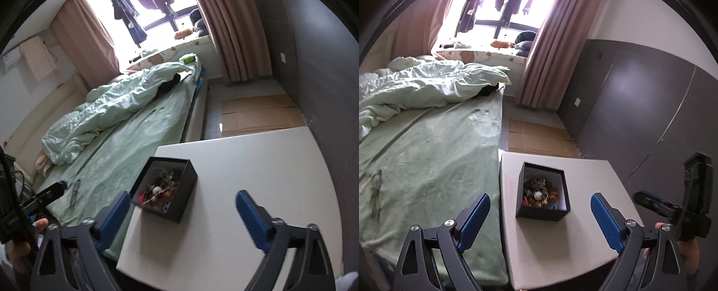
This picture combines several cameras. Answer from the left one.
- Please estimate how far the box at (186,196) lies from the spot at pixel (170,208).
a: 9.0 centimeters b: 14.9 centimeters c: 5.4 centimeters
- c
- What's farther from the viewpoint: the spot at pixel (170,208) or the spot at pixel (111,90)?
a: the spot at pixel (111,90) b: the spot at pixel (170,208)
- a
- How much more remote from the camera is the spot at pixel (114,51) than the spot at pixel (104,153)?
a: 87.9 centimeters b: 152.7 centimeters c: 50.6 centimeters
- a
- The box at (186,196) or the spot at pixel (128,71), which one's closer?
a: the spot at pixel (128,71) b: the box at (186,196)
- b
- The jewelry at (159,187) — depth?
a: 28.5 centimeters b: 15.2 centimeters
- a
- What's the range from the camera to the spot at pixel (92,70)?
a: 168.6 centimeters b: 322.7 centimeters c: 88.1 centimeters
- a
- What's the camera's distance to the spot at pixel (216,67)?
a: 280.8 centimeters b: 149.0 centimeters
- b
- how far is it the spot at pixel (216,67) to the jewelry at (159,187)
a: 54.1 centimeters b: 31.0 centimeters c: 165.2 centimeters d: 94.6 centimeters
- c
